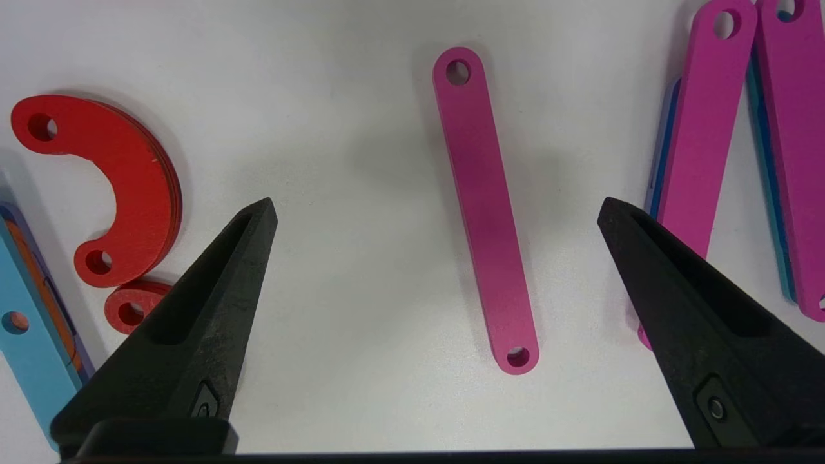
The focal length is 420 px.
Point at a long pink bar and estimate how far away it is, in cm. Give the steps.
Pixel: (462, 98)
Edge pixels: (452, 48), (519, 373)
Apparent size = √((519 − 452)² + (373 − 48)²) = 332 px
Actual size ≈ 12.6 cm
Depth = focal length × actual size / apparent size = 420 × 12.6 / 332 = 15.9 cm
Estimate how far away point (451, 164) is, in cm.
15.2
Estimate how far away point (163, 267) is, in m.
0.16
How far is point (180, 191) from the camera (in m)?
0.16
